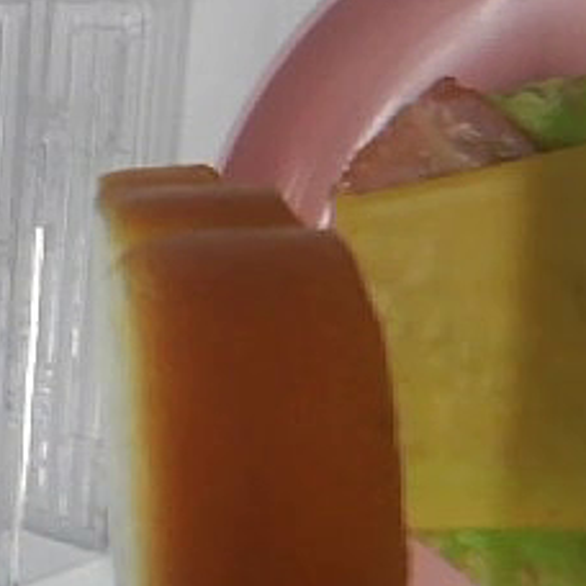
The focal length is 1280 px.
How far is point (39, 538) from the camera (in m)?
0.428
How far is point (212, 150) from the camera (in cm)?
37.8
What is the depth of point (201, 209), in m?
0.114
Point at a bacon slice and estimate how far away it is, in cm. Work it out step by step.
Pixel: (448, 132)
Edges: (421, 96), (439, 176)
Size in pixels = √((439 - 421)² + (176 - 96)²) = 82 px
Real size ≈ 1.9 cm
Depth = focal length · real size / size in pixels = 1280 · 1.9 / 82 = 29.7 cm
